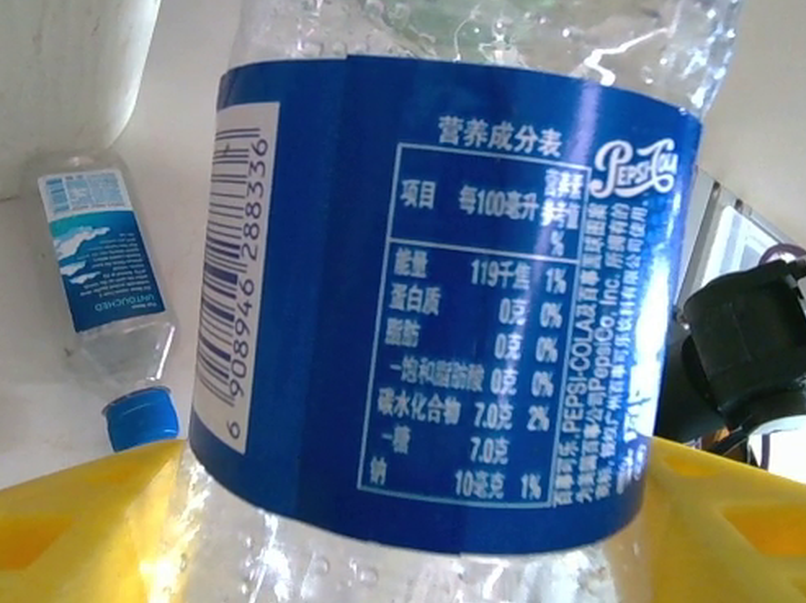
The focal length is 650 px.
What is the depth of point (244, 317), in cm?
6.8
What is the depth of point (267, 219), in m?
0.066
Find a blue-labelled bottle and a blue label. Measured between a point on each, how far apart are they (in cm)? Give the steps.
Blue-labelled bottle: pixel (481, 49), depth ≈ 6.9 cm
Blue label: pixel (435, 322), depth ≈ 6.0 cm
Offset across the image ≈ 2.9 cm
Depth offset = 6.9 - 6.0 = 0.9 cm
Distance = sqrt(offset across the image^2 + depth offset^2) = sqrt(2.9^2 + 0.9^2) = 3.0 cm
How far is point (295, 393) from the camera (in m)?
0.064
